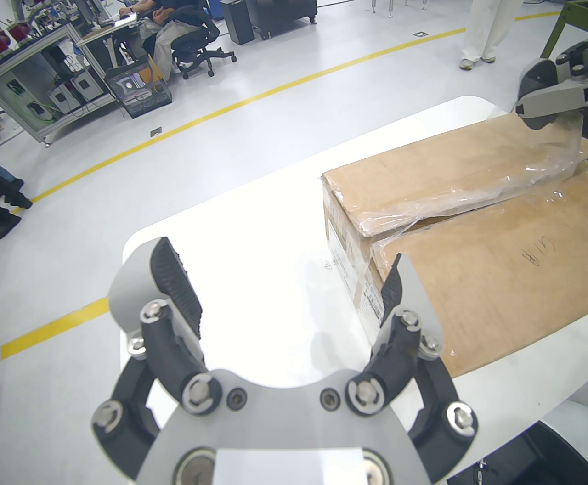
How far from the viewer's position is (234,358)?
34.4cm

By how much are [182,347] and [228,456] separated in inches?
1.47

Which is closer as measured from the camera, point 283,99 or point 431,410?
point 431,410

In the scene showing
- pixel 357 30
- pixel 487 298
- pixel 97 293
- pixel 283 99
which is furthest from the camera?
pixel 357 30

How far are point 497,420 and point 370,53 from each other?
3152 millimetres

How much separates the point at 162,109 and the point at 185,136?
0.834 m

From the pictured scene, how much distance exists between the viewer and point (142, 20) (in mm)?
2402

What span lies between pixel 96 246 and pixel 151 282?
6.057ft

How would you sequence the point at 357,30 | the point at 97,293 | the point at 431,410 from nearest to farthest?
the point at 431,410 < the point at 97,293 < the point at 357,30

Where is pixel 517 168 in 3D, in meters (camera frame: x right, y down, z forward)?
(0.271, -0.090, 0.236)

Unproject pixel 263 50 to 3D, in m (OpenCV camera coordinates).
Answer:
(-0.290, -2.632, 2.835)

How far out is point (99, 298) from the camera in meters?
1.226

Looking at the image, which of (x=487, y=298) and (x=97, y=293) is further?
(x=97, y=293)

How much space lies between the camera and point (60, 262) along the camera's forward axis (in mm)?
1434

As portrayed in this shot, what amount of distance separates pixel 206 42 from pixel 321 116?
6.634 ft

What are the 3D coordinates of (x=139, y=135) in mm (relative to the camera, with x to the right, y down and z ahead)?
(-1503, -1129, 2180)

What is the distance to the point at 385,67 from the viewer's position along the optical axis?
6.732 feet

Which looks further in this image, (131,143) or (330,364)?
(131,143)

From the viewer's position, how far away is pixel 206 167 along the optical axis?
1690 millimetres

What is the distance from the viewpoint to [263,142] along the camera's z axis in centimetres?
173.8

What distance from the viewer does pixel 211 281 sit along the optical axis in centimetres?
42.2

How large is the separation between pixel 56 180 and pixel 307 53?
308.3 centimetres

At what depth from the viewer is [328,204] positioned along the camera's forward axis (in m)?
0.290
